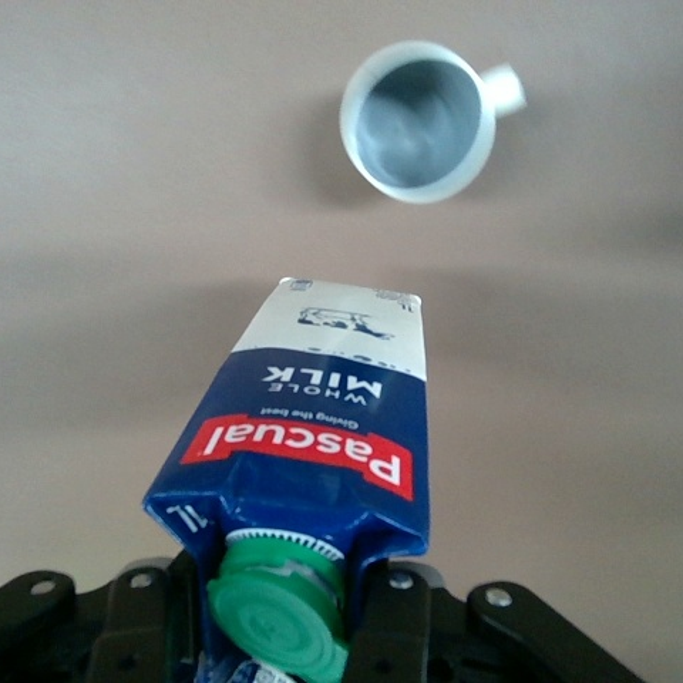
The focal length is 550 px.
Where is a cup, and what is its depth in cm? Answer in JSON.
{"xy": [419, 121], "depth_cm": 39.7}
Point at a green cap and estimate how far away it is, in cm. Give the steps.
Location: (278, 612)
Opposite edges: (217, 576), (343, 630)
Span in the image = √((343 − 217)² + (630 − 576)²) = 137 px
Physical span ≈ 2.9 cm
Distance from the camera = focal length × physical span / span in the image = 550 × 2.9 / 137 = 11.6 cm
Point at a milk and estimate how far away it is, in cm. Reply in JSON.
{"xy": [309, 436], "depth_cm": 13.7}
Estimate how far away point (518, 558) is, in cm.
52.0
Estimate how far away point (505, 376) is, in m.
0.460
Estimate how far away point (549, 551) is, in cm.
51.5
